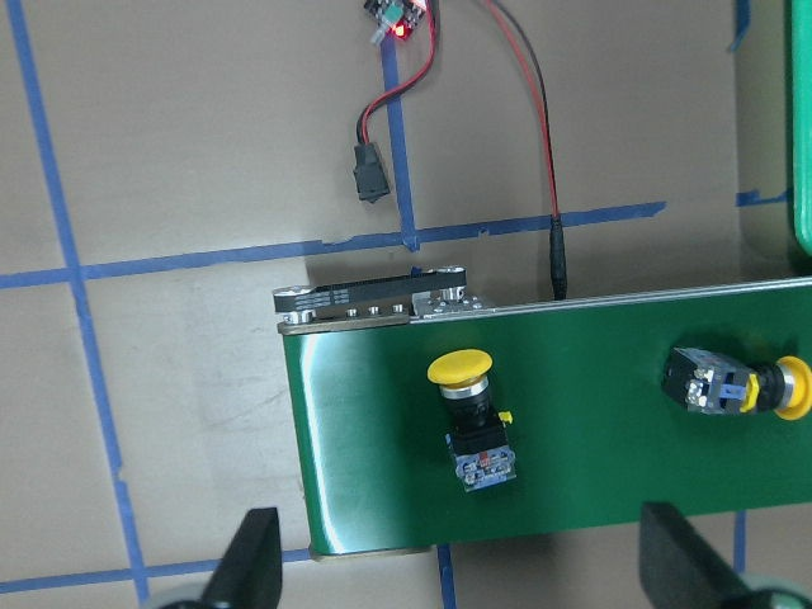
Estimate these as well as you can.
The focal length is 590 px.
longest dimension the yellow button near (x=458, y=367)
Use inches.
1.6 inches
